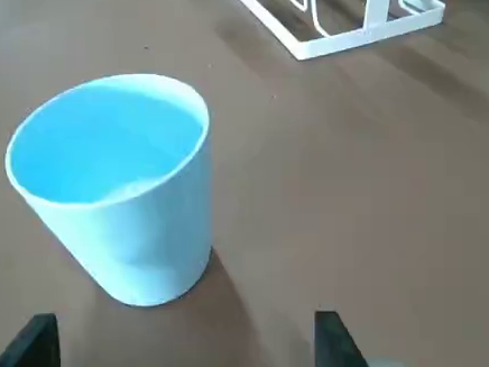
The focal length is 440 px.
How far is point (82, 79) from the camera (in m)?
0.361
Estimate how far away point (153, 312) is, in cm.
19.8
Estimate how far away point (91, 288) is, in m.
0.211
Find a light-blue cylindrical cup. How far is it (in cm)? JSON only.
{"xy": [109, 163], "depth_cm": 21.4}
